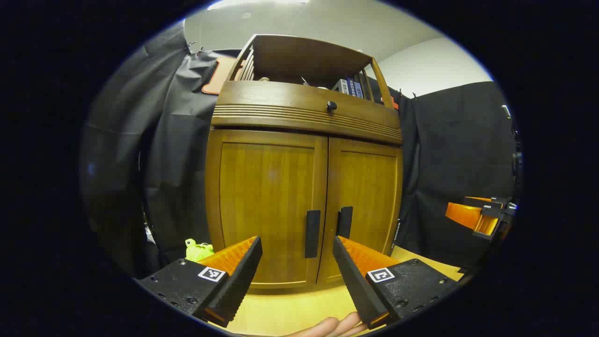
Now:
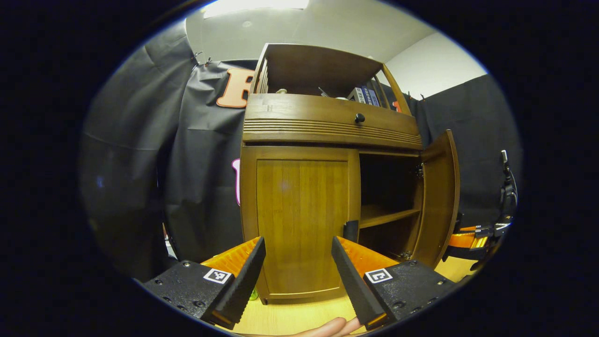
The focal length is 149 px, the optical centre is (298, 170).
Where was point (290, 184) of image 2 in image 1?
[252, 168]
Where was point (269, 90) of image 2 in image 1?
[254, 78]
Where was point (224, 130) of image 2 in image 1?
[206, 116]
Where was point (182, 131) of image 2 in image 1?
[165, 117]
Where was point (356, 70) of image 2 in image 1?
[343, 63]
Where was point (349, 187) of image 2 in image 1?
[314, 175]
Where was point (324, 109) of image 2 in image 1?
[297, 96]
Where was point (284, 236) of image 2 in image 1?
[245, 220]
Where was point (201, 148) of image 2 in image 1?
[182, 133]
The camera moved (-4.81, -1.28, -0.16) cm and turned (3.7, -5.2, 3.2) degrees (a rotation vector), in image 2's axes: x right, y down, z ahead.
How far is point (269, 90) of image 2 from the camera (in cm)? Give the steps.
In image 1: (254, 78)
Lens distortion: too large to triangulate
Estimated depth ≈ 70.6 cm
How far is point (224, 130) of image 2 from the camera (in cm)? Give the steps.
In image 1: (206, 116)
Lens distortion: too large to triangulate
Estimated depth ≈ 63.3 cm
